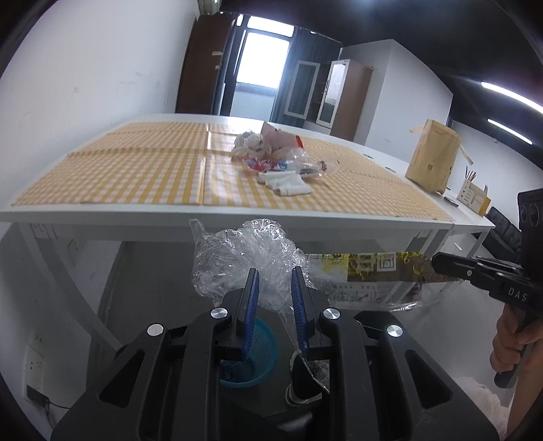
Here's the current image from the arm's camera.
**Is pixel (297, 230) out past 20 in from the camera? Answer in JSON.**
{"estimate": false}

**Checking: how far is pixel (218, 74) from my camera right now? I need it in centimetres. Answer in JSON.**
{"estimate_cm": 196.1}

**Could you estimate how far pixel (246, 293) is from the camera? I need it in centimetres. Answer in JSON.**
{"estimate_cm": 9.5}

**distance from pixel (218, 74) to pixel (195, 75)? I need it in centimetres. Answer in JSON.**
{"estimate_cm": 27.5}

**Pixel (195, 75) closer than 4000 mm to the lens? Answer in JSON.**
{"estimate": true}

